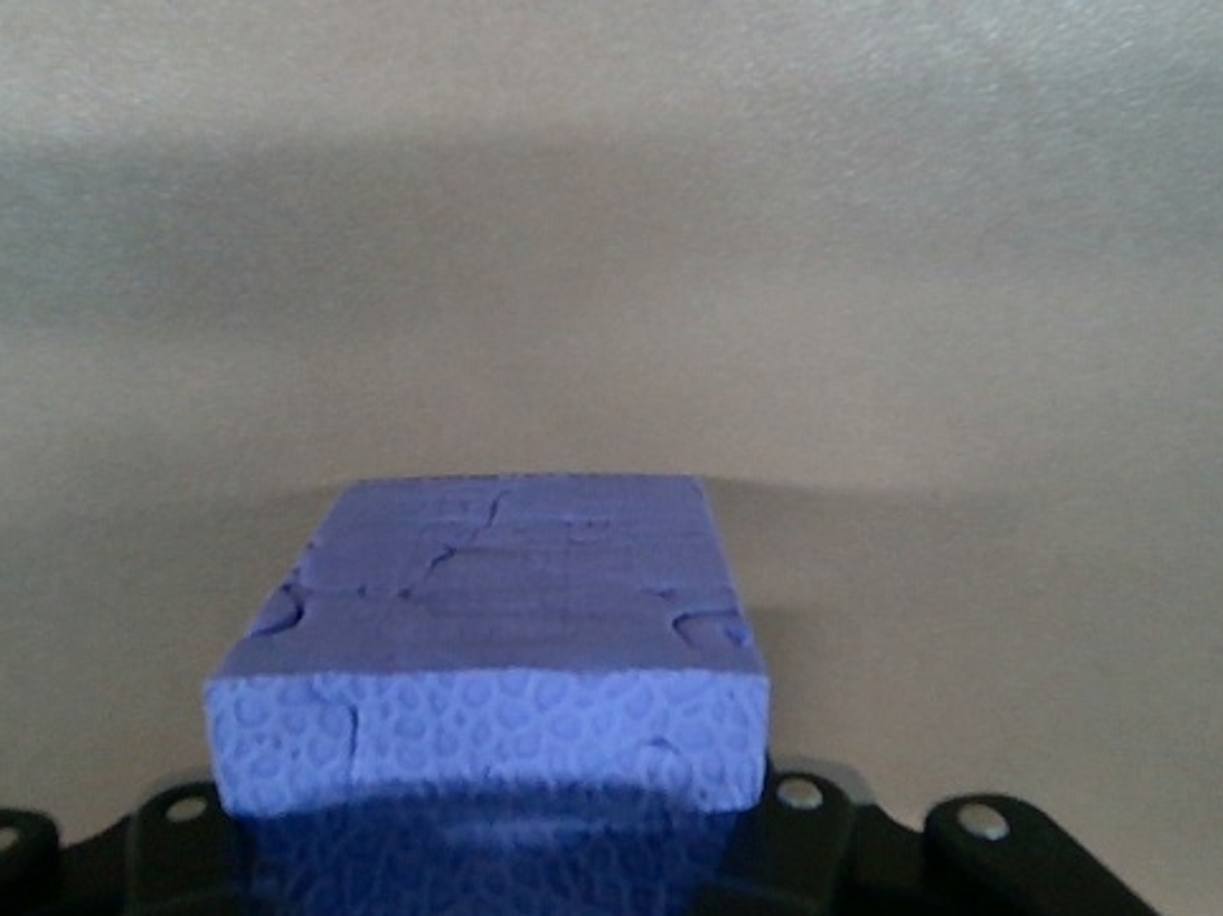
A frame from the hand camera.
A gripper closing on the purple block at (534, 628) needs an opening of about 6.1 cm.
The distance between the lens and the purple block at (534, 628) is 11.8 cm.
